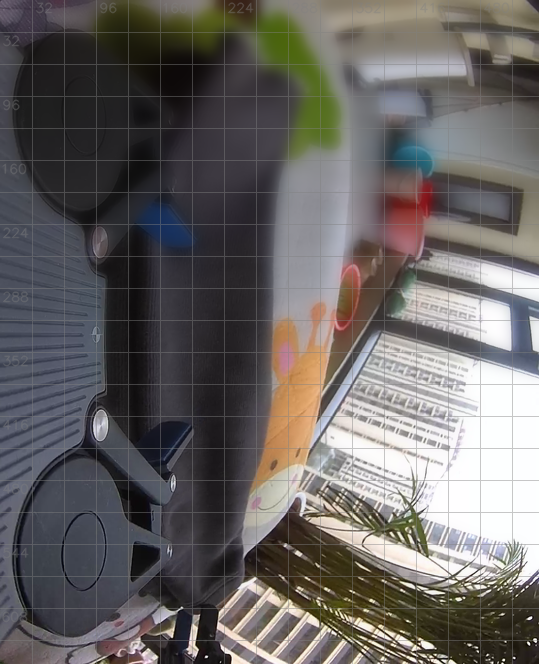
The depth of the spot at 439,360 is 149cm.
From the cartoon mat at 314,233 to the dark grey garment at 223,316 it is 14cm.
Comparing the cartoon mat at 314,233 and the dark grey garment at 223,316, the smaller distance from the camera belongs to the dark grey garment.
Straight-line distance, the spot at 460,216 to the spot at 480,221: 19cm.
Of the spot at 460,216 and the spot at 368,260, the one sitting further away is the spot at 460,216.
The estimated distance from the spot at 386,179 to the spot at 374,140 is 33cm.
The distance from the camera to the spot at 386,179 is 190cm.
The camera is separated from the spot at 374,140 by 166cm.
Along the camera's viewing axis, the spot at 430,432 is 123cm out.
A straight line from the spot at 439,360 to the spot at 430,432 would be 44cm long.
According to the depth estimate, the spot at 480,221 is 202cm from the camera.
